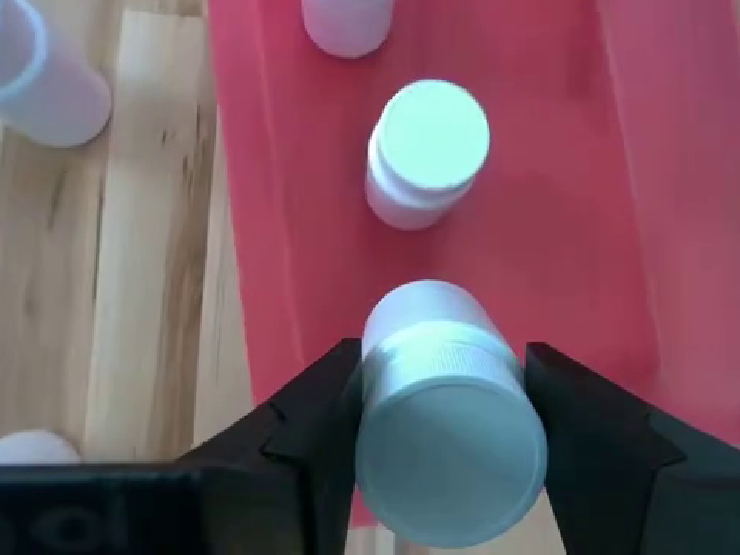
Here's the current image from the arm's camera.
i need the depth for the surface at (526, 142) 239 millimetres
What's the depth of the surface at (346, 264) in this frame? 229 millimetres
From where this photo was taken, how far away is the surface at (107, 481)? 36 millimetres
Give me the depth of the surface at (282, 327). 226 millimetres
